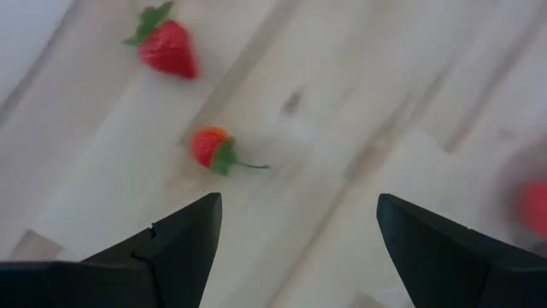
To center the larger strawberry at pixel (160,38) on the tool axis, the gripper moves 2.9 in to the left and 2.5 in up.
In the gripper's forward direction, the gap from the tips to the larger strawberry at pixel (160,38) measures 2.6 in.
